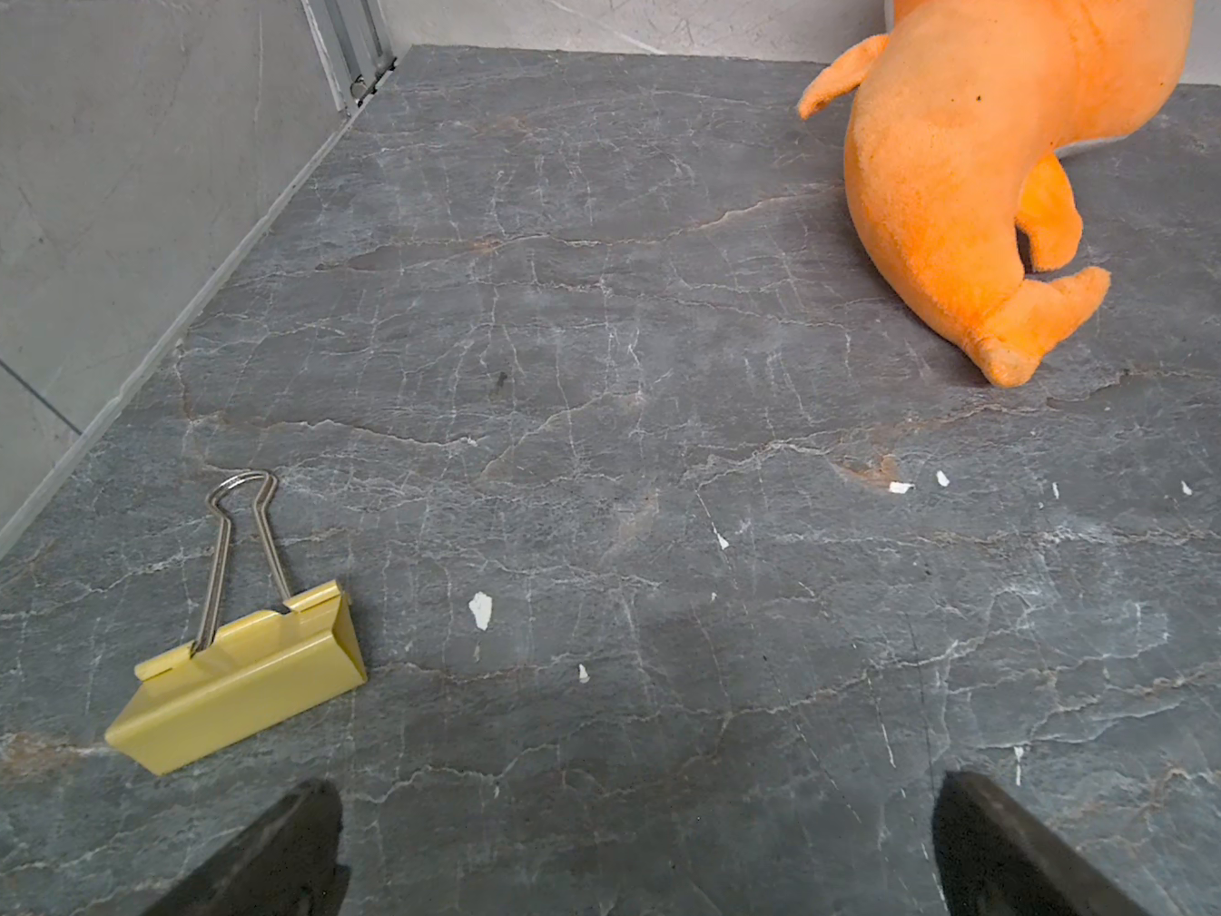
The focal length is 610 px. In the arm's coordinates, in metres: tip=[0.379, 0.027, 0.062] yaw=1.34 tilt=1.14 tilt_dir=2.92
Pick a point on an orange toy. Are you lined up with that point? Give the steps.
Orange toy: pixel (986, 167)
Going straight down, the gripper lands at: (647, 876)
Gap right in the picture ≈ 0.119 m
Gap up in the picture ≈ 0.186 m
Picture right, in the arm's axes = (cos(yaw), sin(yaw)) = (cos(1.34), sin(1.34)) = (0.229, 0.973)
Picture up, in the arm's axes = (-sin(yaw), cos(yaw)) = (-0.973, 0.229)
Move = gap right × picture right + gap up × picture up = 0.119 × (0.229, 0.973) + 0.186 × (-0.973, 0.229) = (-0.154, 0.158) m
Target = tip + move = (0.379, 0.027) + (-0.154, 0.158) = (0.225, 0.185) m
Distance to move = √((-0.154)² + 0.158²) = 0.221 m
Lined up (within 0.02 m)? 0.221 ≥ 0.02, so no
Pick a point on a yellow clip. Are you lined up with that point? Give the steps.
Yellow clip: pixel (243, 685)
Going straight down, the gripper lands at: (647, 876)
Gap right in the picture ≈ -0.096 m
Gap up in the picture ≈ 0.036 m
Picture right, in the arm's axes = (cos(yaw), sin(yaw)) = (cos(1.34), sin(1.34)) = (0.229, 0.973)
Picture up, in the arm's axes = (-sin(yaw), cos(yaw)) = (-0.973, 0.229)
Move = gap right × picture right + gap up × picture up = -0.096 × (0.229, 0.973) + 0.036 × (-0.973, 0.229) = (-0.057, -0.085) m
Target = tip + move = (0.379, 0.027) + (-0.057, -0.085) = (0.322, -0.058) m
Distance to move = √((-0.057)² + (-0.085)²) = 0.102 m
Lined up (within 0.02 m)? 0.102 ≥ 0.02, so no
